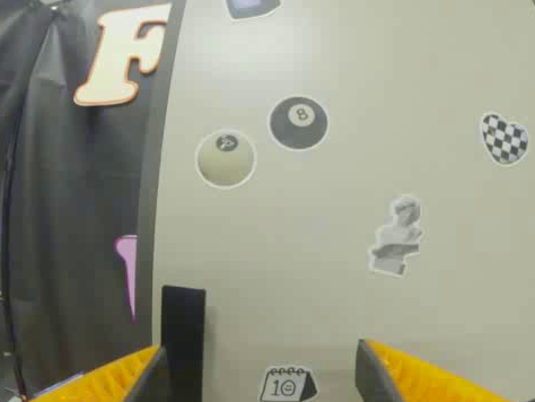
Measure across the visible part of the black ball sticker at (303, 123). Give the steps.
True size ≈ 4.1 cm
Edges: (270, 123), (326, 123)
Size in pixels = 326 − 270 = 56 px
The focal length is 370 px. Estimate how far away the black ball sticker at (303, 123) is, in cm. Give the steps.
Depth = focal length × true size / size in pixels = 370 × 4.1 / 56 = 27.1 cm
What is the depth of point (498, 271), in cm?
23.0
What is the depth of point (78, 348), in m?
0.691
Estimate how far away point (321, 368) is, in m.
0.241
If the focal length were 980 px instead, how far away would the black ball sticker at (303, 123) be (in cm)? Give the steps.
Depth = focal length × true size / size in pixels = 980 × 4.1 / 56 = 71.7 cm
